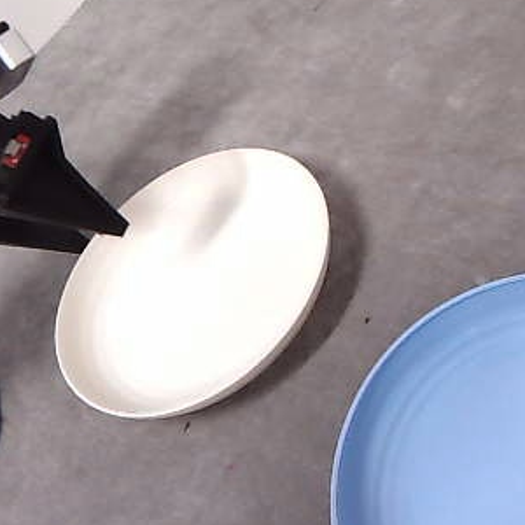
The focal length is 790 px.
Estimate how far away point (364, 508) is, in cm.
36.3
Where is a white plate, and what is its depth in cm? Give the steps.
Location: (175, 312)
Opposite edges: (81, 398), (308, 172)
Size in the image = √((308 − 81)² + (398 − 172)²) = 320 px
Real size ≈ 19.3 cm
Distance = focal length × real size / size in the image = 790 × 19.3 / 320 = 47.6 cm
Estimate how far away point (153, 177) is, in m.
0.620
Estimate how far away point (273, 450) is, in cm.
42.0
